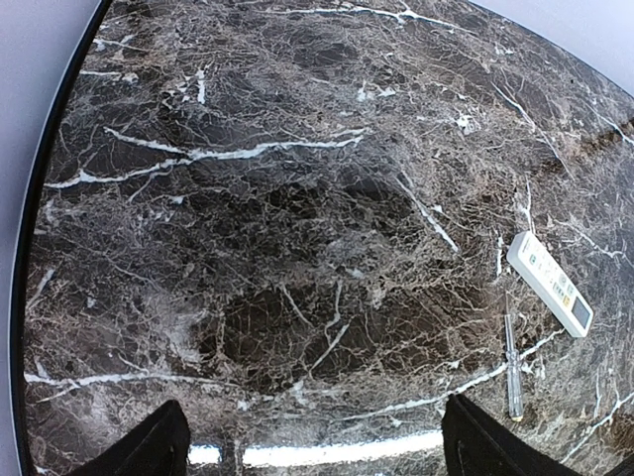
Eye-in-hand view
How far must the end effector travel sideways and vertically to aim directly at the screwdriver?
Right: 204 millimetres; down: 174 millimetres.

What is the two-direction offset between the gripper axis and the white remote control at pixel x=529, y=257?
Right: 209 millimetres; down: 43 millimetres.

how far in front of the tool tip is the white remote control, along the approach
Around 188 millimetres.

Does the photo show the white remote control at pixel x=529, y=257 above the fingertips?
Yes.

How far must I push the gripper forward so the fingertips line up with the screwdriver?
Around 115 millimetres.

